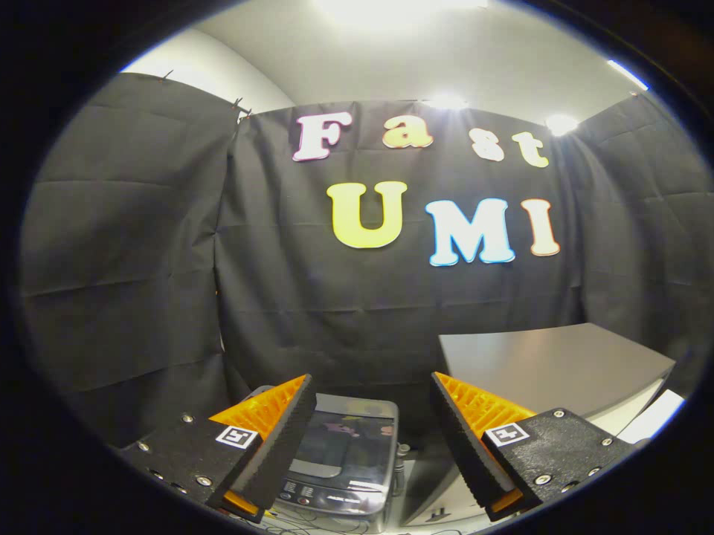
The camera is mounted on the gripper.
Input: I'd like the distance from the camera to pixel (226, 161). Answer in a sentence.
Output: That's 94.3 centimeters.
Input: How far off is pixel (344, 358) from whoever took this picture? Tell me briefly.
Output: Looks like 92.9 centimeters.
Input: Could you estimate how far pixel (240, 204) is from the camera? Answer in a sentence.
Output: It's about 92.3 centimeters away.
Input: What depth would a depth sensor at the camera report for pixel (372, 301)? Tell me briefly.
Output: Depth: 94.4 centimeters.
